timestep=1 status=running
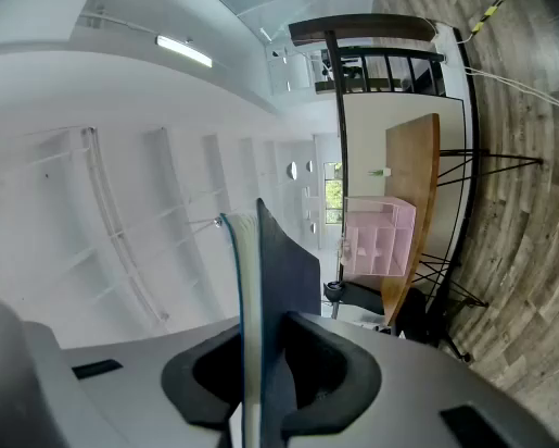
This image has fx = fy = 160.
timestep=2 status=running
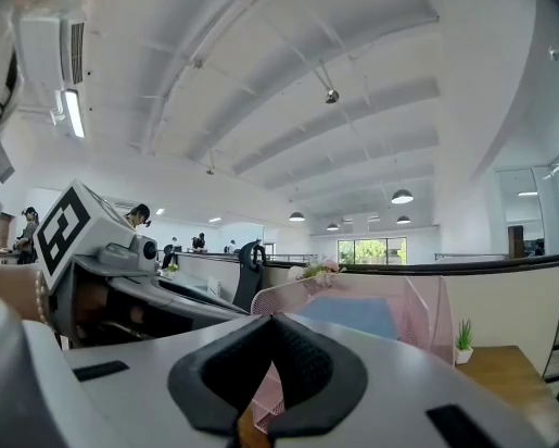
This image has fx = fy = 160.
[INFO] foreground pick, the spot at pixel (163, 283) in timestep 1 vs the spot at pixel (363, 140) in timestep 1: the spot at pixel (363, 140) in timestep 1
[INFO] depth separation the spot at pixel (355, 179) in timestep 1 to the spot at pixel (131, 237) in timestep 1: 0.70 meters
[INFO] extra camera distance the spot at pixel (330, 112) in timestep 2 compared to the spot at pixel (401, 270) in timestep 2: 2.26 meters
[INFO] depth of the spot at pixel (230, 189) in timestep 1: 4.04 meters
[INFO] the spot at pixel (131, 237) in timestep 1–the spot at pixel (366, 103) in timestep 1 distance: 2.93 meters
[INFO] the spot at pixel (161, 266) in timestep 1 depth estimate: 2.18 meters
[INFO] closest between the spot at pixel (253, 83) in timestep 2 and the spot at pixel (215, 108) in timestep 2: the spot at pixel (253, 83) in timestep 2
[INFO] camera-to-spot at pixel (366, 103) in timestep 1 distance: 0.88 meters
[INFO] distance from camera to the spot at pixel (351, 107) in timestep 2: 2.62 meters
